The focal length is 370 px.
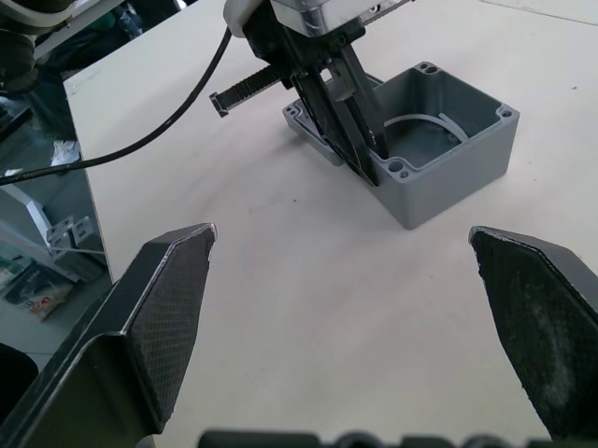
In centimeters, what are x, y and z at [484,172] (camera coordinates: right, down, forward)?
(10.1, -2.6, 19.8)

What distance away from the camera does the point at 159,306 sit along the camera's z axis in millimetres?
68

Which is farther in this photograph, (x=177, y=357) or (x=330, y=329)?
(x=330, y=329)

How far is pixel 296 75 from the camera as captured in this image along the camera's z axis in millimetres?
197

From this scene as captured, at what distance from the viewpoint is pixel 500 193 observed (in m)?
0.21

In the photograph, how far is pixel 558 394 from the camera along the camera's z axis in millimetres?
67

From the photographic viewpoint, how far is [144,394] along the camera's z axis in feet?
0.21

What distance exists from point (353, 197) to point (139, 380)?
7.84 inches

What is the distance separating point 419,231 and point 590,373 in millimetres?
156

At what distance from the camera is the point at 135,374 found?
61mm

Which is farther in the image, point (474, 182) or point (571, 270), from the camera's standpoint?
point (474, 182)

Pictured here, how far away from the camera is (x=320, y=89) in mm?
191

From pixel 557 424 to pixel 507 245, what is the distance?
1.45 inches

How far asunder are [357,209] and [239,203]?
9.3 cm

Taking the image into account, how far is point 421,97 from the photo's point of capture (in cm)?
23.5

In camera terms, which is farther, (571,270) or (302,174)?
(302,174)

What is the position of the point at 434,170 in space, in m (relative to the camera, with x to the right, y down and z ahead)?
(0.066, -0.025, 0.179)
